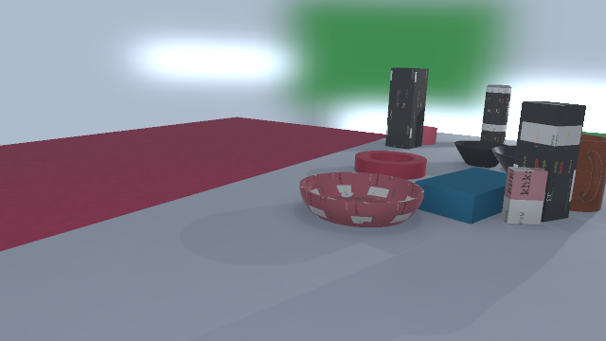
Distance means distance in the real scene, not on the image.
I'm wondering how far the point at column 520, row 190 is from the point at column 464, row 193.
~6.1 cm

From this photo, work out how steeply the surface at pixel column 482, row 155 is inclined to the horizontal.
~57°

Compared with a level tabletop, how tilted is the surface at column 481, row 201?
~90°

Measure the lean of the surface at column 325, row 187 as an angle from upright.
~26°

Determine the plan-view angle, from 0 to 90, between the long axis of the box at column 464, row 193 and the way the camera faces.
~47°

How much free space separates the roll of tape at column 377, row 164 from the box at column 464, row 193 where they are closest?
~8.7 cm

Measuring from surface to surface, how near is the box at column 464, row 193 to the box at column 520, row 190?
~1.2 cm

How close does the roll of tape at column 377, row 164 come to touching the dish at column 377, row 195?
~11.0 cm

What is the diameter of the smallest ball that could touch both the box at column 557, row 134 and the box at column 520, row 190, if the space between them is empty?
~0.4 cm

